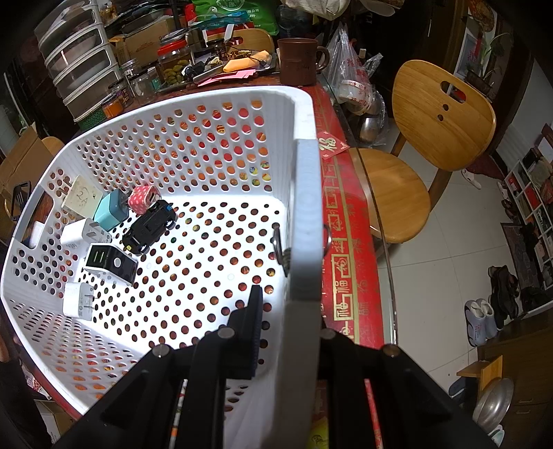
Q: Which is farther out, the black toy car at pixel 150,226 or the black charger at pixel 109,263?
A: black toy car
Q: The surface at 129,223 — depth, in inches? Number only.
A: 8.7
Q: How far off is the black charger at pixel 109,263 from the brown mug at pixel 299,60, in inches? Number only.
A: 19.3
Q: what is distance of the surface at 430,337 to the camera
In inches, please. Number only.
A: 30.2
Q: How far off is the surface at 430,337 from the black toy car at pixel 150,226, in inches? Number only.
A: 47.2
